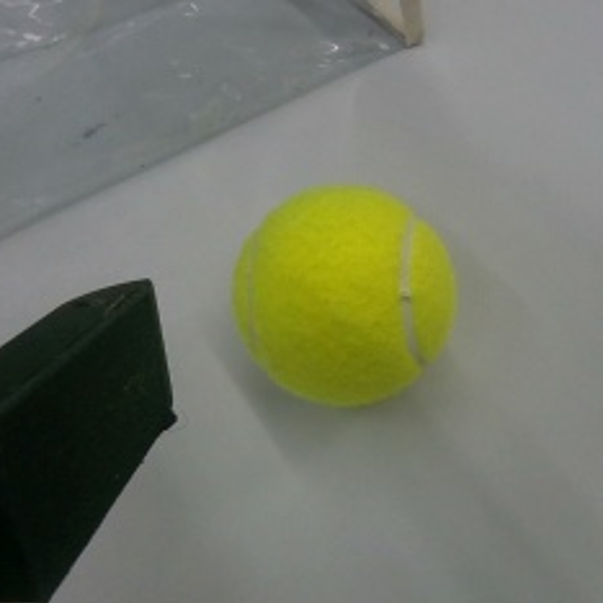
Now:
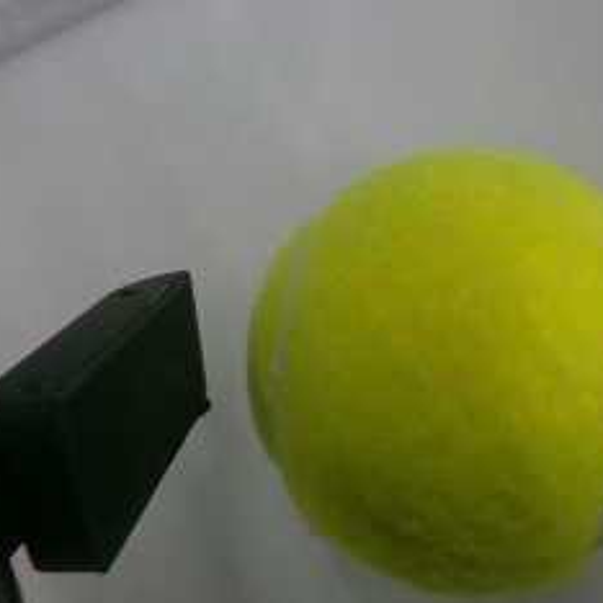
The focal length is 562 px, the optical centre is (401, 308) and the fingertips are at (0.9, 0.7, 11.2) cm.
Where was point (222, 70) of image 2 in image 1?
[201, 200]
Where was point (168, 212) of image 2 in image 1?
[169, 277]
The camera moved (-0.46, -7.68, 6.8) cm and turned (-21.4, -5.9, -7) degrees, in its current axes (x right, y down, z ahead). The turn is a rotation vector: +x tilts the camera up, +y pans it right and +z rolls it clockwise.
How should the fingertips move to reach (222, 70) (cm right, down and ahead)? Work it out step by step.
Same point in image 1: (201, 200)
Lens distortion: small
With the camera's turn undone = (201, 200) rotated by (21.4, 5.9, 7) degrees = (268, -64)
Shift in y = -64 - 70 = -134 px
Pixels from centre = -64 - 308 = -372 px
Depth = (focal length × move down - pixels from centre × move ahead) / shift = (562 × (-7.68) - (-372) × 6.8) / (-134) = (-4316.16 - (-2529.6)) / (-134) = -1786.56 / (-134) = 13.3 cm
Right of the camera = (x - centre x) × depth / focal length = (222 - 401) × 13.3 / 562 = -4.2 cm
Down from the camera = (y - centre y) × depth / focal length = (70 - 308) × 13.3 / 562 = -5.6 cm
From the fingertips = (right, down, depth) - fingertips = (-4.2, -5.6, 13.3) - (0.9, 0.7, 11.2) = (-5.1, -6.3, 2.1) cm
Would the fingertips close on that exact spot? no
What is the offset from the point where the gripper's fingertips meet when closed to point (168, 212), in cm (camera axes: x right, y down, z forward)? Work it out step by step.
Same point in image 1: (169, 277)
Lens distortion: small
With the camera's turn undone = (169, 277) rotated by (21.4, 5.9, 7) degrees = (234, 29)
Shift in y = 29 - 212 = -183 px
Pixels from centre = 29 - 308 = -279 px
Depth = (focal length × move down - pixels from centre × move ahead) / shift = (562 × (-7.68) - (-279) × 6.8) / (-183) = (-4316.16 - (-1897.2)) / (-183) = -2418.96 / (-183) = 13.2 cm
Right of the camera = (x - centre x) × depth / focal length = (168 - 401) × 13.2 / 562 = -5.5 cm
Down from the camera = (y - centre y) × depth / focal length = (212 - 308) × 13.2 / 562 = -2.3 cm
From the fingertips = (right, down, depth) - fingertips = (-5.5, -2.3, 13.2) - (0.9, 0.7, 11.2) = (-6.4, -3.0, 2.0) cm
Would the fingertips close on that exact spot? no
